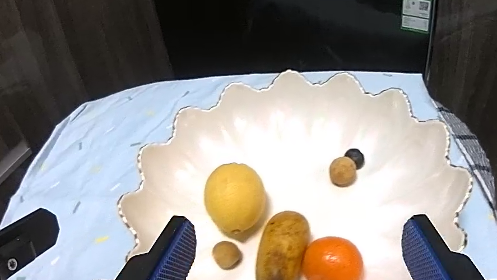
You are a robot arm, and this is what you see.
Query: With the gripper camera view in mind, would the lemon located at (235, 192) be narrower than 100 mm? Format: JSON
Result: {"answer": true}
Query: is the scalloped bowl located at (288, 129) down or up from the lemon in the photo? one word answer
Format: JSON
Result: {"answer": "up"}
